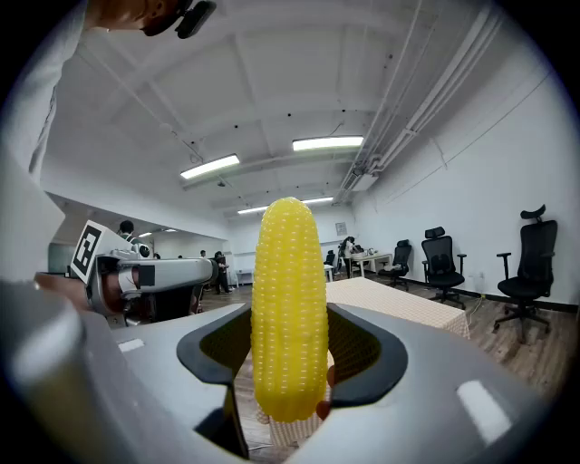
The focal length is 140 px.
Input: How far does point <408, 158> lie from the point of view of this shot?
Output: About 2.07 m from the camera.
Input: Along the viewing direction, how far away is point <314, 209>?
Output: Depth: 5.55 m.
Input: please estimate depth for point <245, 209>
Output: About 4.56 m.
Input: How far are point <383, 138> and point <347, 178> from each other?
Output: They're about 1.44 m apart.
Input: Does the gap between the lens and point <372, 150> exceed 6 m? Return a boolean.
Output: false
